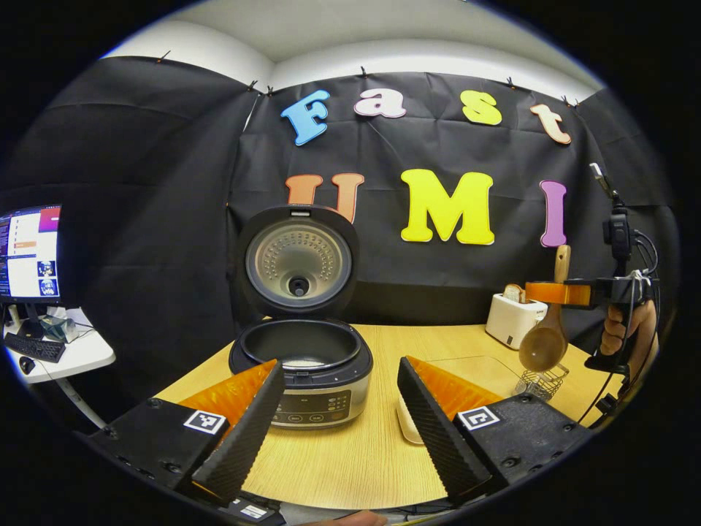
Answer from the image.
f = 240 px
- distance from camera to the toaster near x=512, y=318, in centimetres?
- 54.3 cm
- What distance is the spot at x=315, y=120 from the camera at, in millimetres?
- 829 mm
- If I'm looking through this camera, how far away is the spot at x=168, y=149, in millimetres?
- 579 mm
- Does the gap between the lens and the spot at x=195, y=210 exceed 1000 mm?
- No
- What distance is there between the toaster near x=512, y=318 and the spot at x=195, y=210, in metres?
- 1.180 m
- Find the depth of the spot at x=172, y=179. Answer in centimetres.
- 63.3 cm
